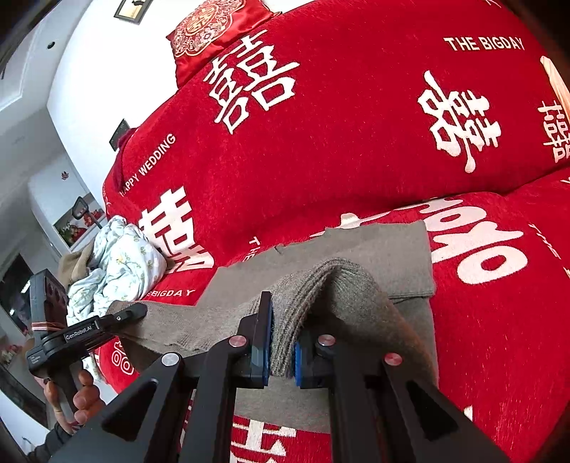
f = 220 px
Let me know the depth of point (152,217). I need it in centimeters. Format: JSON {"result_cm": 72}
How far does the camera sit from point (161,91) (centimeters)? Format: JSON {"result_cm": 66}
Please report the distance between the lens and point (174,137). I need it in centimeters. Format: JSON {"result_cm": 56}
